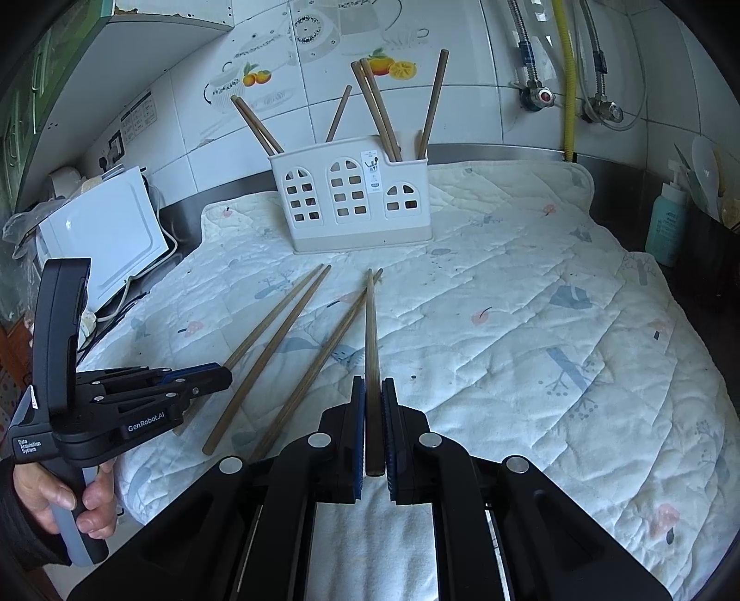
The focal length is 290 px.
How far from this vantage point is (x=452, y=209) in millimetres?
433

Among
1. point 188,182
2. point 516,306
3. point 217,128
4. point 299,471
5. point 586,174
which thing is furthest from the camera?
point 188,182

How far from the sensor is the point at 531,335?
0.629ft

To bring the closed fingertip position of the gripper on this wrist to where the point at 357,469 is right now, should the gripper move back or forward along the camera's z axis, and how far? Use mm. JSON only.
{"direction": "back", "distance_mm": 59}

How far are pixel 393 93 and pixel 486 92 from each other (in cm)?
15.7

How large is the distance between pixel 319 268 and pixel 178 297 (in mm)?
222

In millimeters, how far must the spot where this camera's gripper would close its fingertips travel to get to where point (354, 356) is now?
82

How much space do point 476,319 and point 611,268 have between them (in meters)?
0.200

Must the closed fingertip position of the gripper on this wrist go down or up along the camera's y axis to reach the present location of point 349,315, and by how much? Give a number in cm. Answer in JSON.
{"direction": "up", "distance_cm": 3.6}

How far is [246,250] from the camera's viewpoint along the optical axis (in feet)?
1.434

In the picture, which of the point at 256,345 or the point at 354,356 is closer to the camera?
the point at 354,356

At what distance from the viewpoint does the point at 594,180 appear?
13.34 inches

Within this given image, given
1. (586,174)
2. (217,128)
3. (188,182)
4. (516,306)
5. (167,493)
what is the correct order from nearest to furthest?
(167,493)
(516,306)
(586,174)
(217,128)
(188,182)

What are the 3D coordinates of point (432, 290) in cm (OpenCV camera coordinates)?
(5.9, -2.3, 26.3)

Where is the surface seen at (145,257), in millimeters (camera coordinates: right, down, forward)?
(-530, -135, 513)

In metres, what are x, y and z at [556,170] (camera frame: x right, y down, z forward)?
(0.309, -0.237, 0.349)

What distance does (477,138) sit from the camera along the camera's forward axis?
0.389m

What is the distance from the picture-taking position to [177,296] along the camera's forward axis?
35.3 cm

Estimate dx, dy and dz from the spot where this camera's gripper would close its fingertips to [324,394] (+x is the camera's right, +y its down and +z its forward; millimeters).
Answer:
(-31, 17, 56)

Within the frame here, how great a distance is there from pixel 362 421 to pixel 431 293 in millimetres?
185

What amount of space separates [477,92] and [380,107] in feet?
0.834

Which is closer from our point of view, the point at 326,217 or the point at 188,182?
the point at 326,217

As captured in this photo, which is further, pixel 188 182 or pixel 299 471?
pixel 188 182

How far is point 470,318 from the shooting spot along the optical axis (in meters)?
0.221

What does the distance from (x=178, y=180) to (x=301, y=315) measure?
0.603 metres

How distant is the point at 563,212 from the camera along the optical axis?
378 millimetres

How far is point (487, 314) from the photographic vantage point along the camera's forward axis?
222 mm
